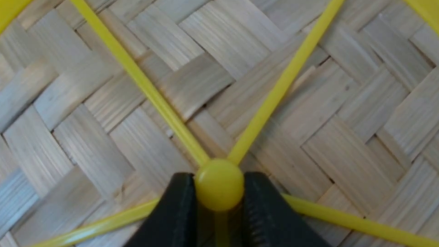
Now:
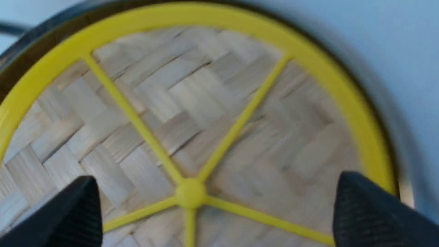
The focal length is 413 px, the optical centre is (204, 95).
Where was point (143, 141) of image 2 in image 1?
[144, 99]
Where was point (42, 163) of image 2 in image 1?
[2, 133]
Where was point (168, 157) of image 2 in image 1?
[184, 123]
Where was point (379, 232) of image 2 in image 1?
on the gripper
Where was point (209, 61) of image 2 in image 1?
out of view
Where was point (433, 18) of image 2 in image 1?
out of view
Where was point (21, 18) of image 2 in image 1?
out of view
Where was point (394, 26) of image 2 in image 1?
out of view
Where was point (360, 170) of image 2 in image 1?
out of view
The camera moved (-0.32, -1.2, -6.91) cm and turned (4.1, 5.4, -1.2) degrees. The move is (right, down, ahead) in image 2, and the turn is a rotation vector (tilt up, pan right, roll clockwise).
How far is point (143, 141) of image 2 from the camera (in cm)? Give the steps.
Match in image 1: (144, 99)
Lens distortion: small
Without the rotation = (144, 99) rotated by (-4.1, -5.4, 1.2) degrees = (103, 127)
Parallax in x = 103 − 143 = -40 px
Pixels from centre = 103 − 204 = -101 px
Depth = (focal length × move right − pixels from centre × move ahead) / parallax = (413 × (-0.32) − (-101) × (-6.91)) / (-40) = (-132.16 − 697.91) / (-40) = -830.07 / (-40) = 20.8 cm
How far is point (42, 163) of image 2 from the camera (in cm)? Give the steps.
Match in image 1: (2, 133)
Lens distortion: small
Without the rotation = (2, 133) rotated by (-4.1, -5.4, 1.2) degrees = (-52, 161)
Parallax in x = -52 − 42 = -94 px
Pixels from centre = -52 − 204 = -256 px
Depth = (focal length × move right − pixels from centre × move ahead) / parallax = (413 × (-0.32) − (-256) × (-6.91)) / (-94) = (-132.16 − 1768.96) / (-94) = -1901.12 / (-94) = 20.2 cm
